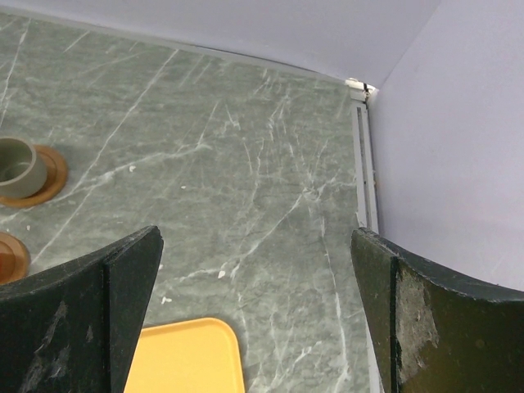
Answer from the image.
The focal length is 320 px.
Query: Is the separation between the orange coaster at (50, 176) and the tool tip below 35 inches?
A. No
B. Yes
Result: B. Yes
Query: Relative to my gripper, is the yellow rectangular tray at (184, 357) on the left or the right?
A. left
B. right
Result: A. left
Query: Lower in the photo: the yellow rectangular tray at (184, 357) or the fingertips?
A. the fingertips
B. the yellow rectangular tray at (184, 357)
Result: B. the yellow rectangular tray at (184, 357)
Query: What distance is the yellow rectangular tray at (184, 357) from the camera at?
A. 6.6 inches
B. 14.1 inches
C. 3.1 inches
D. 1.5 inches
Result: B. 14.1 inches
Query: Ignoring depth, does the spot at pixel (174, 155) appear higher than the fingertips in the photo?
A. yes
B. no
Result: A. yes
